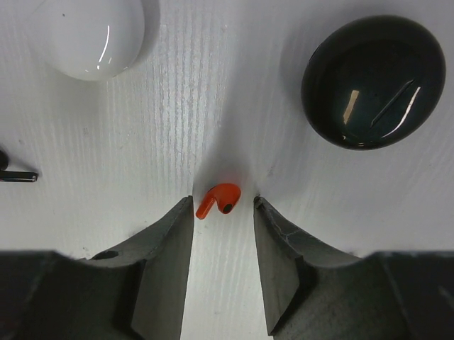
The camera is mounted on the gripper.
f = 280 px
Q: Is it correct to say that the glossy black round puck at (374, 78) sits farther from the camera than the small red stemmed plastic earbud at (225, 194)?
A: no
Q: If the gripper were lined up over the glossy black round puck but meant to reach the small red stemmed plastic earbud at (225, 194), which way should it shift in the image, right or left?
A: left
Q: Printing this photo line by line beginning at the top, would the glossy black round puck start printing later than the small red stemmed plastic earbud at (225, 194)?
A: no
Q: To grab the glossy black round puck from the side while staying clear of the small red stemmed plastic earbud at (225, 194), approach from its right or left side, camera's view?
A: right
Q: If this scene were split into depth-ordered layers for compositing, would the layer for the small red stemmed plastic earbud at (225, 194) sit below the layer for the glossy black round puck?
A: yes
